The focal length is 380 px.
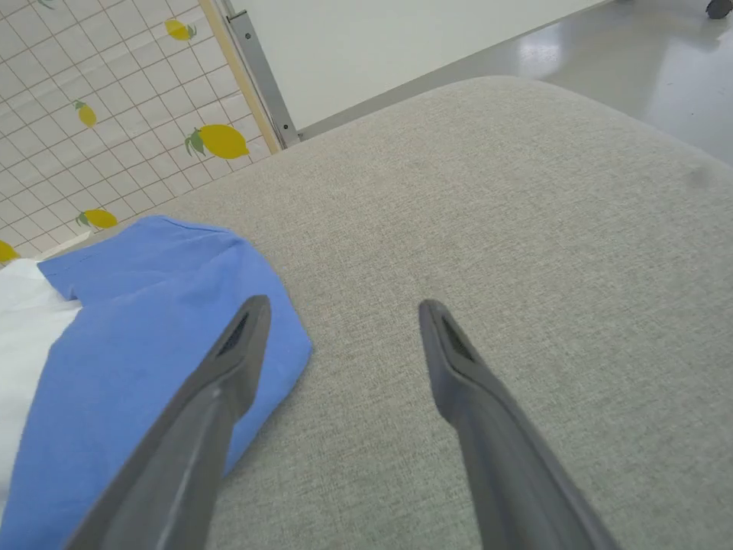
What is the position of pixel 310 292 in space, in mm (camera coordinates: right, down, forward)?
(-33, 10, 216)

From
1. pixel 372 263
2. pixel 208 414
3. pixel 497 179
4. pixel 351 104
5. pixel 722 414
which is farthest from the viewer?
pixel 351 104

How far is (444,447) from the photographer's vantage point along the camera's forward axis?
155mm

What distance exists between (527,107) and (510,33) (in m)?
0.90

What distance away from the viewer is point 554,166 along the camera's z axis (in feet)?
0.85

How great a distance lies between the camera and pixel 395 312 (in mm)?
199

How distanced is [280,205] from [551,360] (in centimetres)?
20.8

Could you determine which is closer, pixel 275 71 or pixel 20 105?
pixel 20 105

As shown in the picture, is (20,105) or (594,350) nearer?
(594,350)

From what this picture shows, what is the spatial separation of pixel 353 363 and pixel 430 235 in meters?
0.10

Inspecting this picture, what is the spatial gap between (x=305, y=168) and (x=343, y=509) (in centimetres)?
25.8

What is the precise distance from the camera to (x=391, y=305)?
0.20 metres

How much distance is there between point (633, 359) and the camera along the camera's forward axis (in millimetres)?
167

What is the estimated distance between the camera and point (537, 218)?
0.23 meters

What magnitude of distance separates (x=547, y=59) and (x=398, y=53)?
42.6 centimetres

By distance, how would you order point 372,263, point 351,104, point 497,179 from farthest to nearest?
point 351,104 > point 497,179 > point 372,263

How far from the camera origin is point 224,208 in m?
0.31

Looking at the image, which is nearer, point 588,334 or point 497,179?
point 588,334

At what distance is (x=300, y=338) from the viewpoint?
190 mm

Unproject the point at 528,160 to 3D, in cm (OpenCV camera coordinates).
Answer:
(11.1, -7.8, 26.8)

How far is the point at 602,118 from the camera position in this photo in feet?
0.97

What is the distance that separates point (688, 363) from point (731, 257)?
73 millimetres

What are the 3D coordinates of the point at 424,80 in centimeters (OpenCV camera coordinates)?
(15.7, -52.5, 102.6)
